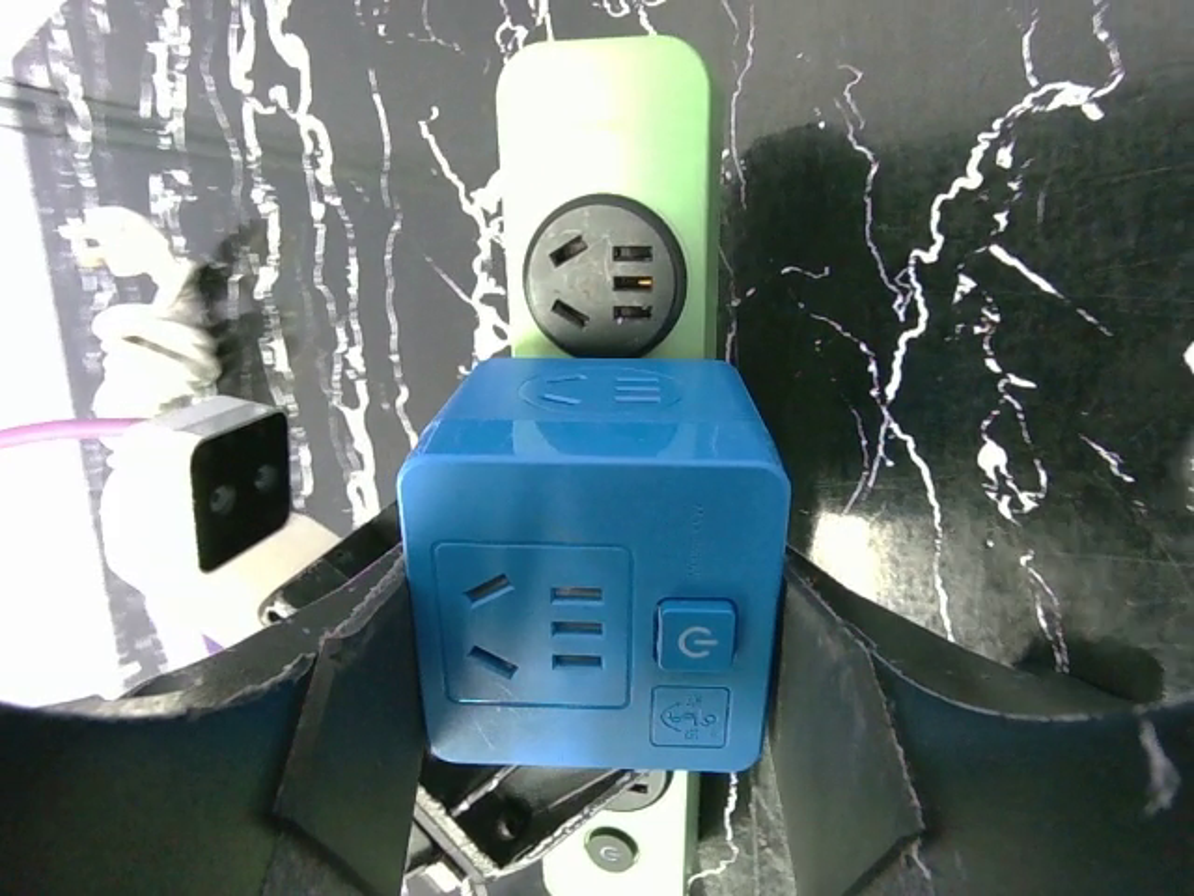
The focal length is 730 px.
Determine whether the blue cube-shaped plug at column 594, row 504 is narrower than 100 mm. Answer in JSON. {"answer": true}
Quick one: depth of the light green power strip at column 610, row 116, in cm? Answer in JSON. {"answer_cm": 14.4}
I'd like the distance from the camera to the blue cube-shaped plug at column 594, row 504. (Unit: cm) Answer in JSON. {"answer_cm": 10.4}
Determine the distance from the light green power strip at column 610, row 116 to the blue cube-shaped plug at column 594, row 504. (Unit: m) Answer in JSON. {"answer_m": 0.084}
